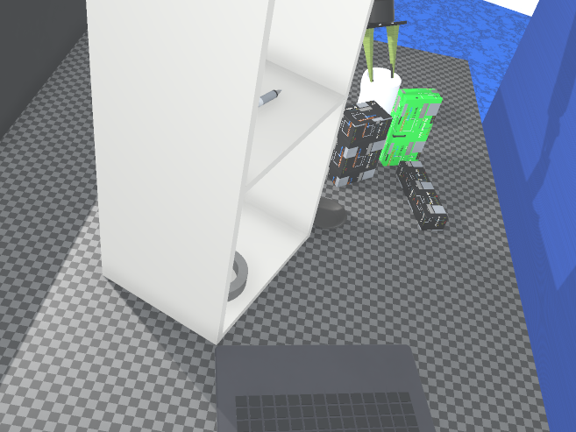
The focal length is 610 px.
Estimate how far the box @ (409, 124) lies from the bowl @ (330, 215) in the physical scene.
around 27.0 centimetres
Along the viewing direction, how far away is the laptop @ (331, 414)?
around 88.1 centimetres
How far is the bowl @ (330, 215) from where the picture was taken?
around 119.9 centimetres
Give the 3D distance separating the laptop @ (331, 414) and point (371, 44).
around 68.8 centimetres
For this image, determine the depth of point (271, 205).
around 114.2 centimetres
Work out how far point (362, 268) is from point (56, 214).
around 55.3 centimetres
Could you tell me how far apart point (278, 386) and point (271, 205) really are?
around 36.3 centimetres
